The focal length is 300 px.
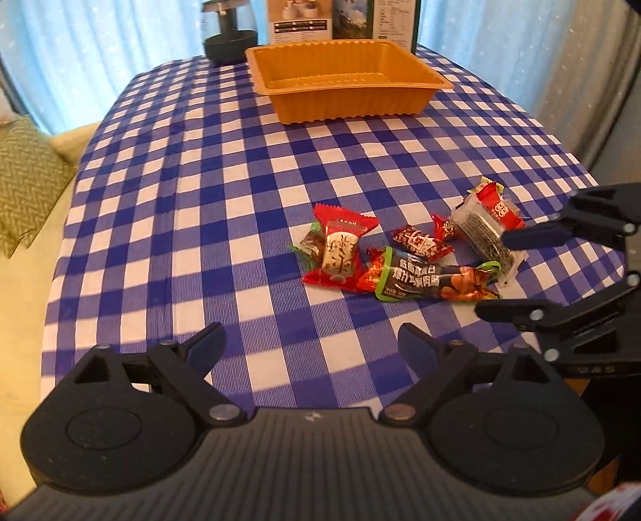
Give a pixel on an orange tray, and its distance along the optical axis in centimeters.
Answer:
(352,104), 35.6 centimeters

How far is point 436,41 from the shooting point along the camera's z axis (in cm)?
73.8

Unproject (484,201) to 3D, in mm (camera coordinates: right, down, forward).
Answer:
(175, -53, 264)

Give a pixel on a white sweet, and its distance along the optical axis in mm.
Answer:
(340,249), 223 mm

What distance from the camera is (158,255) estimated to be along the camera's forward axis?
261mm

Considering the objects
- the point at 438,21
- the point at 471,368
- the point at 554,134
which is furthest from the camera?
the point at 554,134

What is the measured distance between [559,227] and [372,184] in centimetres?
20.0

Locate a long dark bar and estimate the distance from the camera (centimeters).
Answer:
(432, 283), 22.1 centimeters

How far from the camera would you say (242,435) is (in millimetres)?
52

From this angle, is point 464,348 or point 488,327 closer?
point 464,348

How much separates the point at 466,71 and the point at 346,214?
0.601 metres

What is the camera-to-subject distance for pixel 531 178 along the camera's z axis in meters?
0.327

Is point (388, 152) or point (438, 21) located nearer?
point (388, 152)

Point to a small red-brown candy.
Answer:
[421,240]

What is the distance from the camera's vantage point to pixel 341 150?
1.136 ft

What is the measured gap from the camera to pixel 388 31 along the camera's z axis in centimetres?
46.0

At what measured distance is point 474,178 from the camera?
32.3cm

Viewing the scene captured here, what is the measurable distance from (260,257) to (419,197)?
0.177 meters

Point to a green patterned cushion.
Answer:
(24,180)

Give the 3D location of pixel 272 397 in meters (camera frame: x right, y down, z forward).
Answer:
(-0.028, 0.102, 0.192)

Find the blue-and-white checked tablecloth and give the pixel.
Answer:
(240, 200)

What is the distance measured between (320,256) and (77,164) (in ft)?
3.967

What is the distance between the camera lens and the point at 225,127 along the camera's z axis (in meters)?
0.384
